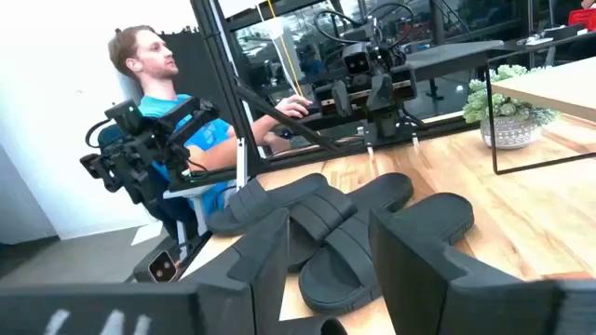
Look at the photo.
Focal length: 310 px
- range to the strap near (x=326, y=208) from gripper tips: 0.306 m
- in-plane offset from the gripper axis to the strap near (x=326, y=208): right by 0.020 m, down by 0.141 m
